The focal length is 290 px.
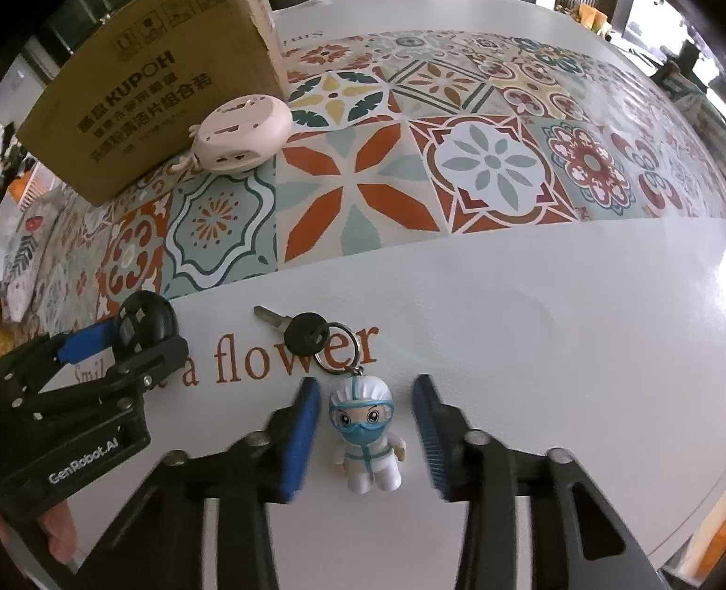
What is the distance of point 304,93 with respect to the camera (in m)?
0.199

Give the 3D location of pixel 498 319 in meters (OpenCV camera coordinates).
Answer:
(0.065, 0.011, 0.128)

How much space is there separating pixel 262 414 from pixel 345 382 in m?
0.055

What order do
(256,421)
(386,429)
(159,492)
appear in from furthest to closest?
(256,421) > (386,429) > (159,492)

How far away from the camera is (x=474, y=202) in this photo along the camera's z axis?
0.485 feet

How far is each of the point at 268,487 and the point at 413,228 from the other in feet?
0.434

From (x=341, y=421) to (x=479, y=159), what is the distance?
0.165 metres

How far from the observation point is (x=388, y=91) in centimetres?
18.7

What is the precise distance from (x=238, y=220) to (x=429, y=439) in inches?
6.25

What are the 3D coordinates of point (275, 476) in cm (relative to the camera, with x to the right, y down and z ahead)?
(-2.3, 4.8, 6.3)

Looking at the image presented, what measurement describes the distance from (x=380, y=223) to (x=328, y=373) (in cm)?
8.1

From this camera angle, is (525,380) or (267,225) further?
(267,225)

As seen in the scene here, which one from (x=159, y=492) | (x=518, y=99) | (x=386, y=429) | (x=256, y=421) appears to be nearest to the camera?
(x=159, y=492)

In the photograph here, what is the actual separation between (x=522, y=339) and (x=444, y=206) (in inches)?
3.20

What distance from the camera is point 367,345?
5.23 inches

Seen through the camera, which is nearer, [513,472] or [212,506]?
[513,472]

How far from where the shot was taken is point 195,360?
0.142m

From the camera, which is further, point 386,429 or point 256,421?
point 256,421

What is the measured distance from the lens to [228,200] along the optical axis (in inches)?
6.72

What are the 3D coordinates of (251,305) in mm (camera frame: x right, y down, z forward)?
(-60, 5, 146)

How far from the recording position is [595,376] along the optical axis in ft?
0.367

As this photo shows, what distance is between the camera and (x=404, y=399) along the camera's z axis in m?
0.124

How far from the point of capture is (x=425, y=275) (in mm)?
139
